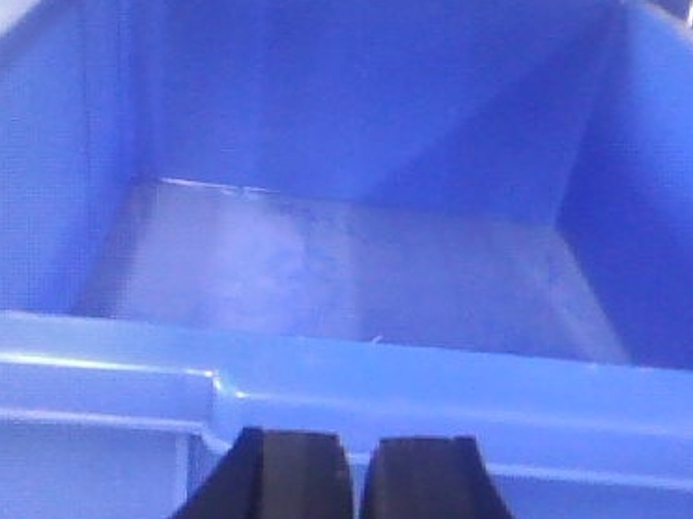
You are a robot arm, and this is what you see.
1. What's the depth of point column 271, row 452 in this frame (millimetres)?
110 millimetres
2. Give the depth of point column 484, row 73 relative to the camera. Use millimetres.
620 millimetres
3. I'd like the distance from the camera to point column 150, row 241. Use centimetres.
56 centimetres
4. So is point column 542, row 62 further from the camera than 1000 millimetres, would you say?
no
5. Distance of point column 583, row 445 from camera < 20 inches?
yes
